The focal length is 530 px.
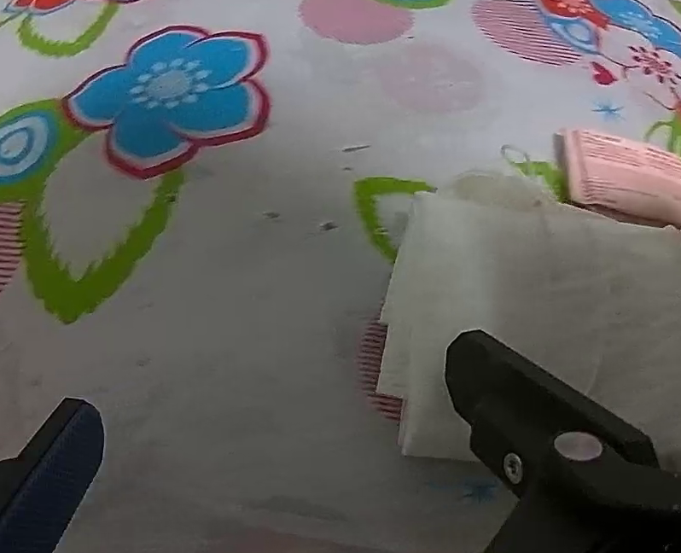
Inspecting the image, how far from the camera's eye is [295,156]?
17.3cm

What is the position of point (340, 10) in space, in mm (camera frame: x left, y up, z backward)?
(-1, 126, -227)

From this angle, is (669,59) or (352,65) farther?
(669,59)

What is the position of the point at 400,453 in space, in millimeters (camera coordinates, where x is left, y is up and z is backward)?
(-15, -43, -123)

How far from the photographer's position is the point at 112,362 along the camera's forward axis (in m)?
0.130

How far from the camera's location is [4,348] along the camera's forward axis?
12.8cm

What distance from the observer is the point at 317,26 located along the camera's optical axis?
0.217 m

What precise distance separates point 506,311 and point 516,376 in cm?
3.5

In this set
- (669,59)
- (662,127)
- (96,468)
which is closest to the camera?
(96,468)

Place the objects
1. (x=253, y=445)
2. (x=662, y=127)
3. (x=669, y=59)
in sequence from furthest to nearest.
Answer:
(x=669, y=59), (x=662, y=127), (x=253, y=445)

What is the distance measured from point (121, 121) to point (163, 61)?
0.040 m

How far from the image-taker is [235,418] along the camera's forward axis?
0.125m

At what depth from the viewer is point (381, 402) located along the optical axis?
0.130 meters

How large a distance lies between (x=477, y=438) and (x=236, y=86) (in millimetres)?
160

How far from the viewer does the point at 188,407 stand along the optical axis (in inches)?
4.95

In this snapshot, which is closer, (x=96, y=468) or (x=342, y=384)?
(x=96, y=468)

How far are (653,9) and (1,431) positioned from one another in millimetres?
403

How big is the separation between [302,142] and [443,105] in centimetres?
5.8

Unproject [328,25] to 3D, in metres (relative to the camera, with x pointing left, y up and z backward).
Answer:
(0.005, 0.113, -0.219)

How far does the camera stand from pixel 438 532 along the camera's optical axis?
11.3 cm

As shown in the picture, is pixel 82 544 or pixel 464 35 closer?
pixel 82 544

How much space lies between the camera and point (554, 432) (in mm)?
76

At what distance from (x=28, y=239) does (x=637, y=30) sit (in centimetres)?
32.4
